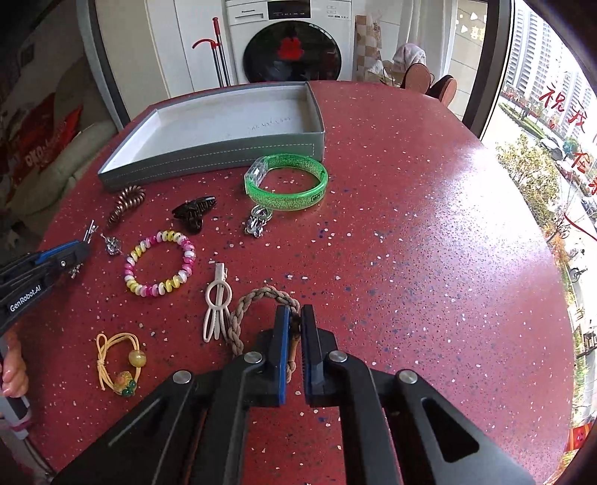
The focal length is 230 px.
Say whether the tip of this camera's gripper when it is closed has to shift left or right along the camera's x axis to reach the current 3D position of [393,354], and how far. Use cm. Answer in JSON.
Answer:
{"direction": "right", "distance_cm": 6.3}

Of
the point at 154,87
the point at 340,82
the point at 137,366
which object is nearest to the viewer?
the point at 137,366

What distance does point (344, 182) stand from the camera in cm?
21.1

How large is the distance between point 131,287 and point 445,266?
0.257 metres

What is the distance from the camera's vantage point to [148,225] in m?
0.196

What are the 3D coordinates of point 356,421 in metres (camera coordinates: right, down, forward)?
(0.016, 0.041, 0.044)

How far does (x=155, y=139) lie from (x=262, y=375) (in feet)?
1.292

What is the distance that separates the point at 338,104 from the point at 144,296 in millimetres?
387

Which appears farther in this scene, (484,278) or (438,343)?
(484,278)

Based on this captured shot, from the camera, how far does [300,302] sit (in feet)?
0.492

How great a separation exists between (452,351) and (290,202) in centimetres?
16.6

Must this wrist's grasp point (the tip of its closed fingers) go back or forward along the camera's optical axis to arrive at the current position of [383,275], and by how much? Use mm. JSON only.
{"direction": "forward", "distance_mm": 28}

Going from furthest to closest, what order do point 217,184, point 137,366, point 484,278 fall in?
point 217,184 > point 484,278 > point 137,366

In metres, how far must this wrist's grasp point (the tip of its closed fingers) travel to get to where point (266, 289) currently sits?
0.024

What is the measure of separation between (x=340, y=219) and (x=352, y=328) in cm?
9.0

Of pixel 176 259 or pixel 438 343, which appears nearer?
pixel 438 343

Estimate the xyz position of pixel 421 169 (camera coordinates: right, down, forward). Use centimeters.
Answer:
(15.0, -9.9, 22.3)

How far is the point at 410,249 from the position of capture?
0.548 ft

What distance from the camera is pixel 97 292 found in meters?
0.157

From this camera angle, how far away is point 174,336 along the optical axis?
13.9 centimetres

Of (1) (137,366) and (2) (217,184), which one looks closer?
(1) (137,366)

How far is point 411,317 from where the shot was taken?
0.456 feet

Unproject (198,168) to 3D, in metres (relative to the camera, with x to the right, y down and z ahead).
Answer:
(-0.103, -0.095, 0.226)

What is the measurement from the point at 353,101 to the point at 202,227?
0.345 m

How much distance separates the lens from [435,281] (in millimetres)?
151

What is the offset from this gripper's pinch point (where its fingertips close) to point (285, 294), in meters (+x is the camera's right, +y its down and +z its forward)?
(-0.005, -0.012, 0.008)

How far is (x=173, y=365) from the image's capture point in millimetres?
128
